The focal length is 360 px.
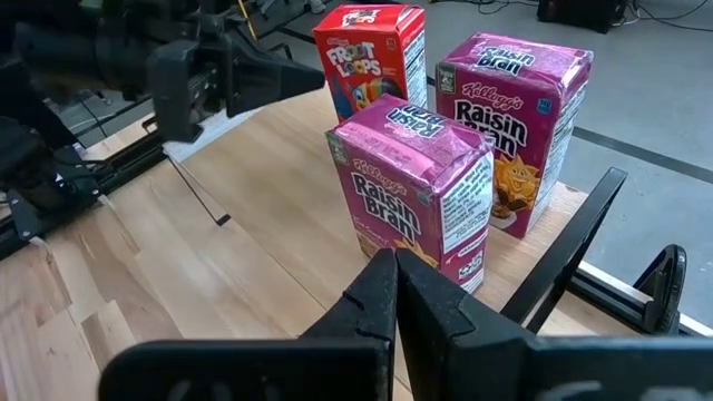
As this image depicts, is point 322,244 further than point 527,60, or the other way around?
point 322,244

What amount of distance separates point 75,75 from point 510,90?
293 mm

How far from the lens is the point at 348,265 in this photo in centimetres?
26.9

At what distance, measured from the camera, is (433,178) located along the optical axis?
0.145 m

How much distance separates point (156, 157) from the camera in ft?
2.142

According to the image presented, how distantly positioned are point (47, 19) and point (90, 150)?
583mm

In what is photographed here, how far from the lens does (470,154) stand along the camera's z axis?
151 mm

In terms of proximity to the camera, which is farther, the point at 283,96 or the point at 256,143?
the point at 256,143

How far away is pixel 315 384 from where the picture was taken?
35mm

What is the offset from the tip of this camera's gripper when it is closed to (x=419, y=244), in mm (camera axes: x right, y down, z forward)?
(17, 3, 69)

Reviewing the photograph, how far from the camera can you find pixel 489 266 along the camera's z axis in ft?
0.818

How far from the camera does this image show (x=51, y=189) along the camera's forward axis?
1.818 ft

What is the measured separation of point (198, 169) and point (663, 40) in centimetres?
269.6

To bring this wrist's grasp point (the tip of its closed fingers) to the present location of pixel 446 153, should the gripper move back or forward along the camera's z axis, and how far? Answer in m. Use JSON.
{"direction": "forward", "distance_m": 0.042}

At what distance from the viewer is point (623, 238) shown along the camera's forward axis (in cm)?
129.5

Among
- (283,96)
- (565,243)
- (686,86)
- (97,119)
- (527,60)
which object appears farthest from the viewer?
(97,119)

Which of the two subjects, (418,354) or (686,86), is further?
(686,86)

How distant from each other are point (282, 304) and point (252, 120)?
0.717ft

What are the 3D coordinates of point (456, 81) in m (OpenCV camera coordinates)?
(0.053, -0.069, 0.208)

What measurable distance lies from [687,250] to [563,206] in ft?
4.474

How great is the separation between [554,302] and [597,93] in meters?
1.945

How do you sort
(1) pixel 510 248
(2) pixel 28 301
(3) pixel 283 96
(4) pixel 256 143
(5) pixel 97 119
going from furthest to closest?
(5) pixel 97 119 → (2) pixel 28 301 → (4) pixel 256 143 → (3) pixel 283 96 → (1) pixel 510 248

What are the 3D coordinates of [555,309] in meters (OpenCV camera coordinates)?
(0.197, 0.111, 0.369)

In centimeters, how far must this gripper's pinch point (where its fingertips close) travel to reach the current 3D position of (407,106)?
9.5

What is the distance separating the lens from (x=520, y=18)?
2.544 metres

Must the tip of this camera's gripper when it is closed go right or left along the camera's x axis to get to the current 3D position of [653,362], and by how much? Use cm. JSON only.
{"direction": "right", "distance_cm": 1.7}

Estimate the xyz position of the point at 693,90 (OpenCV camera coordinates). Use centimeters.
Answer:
(161.9, -54.0, 175.9)
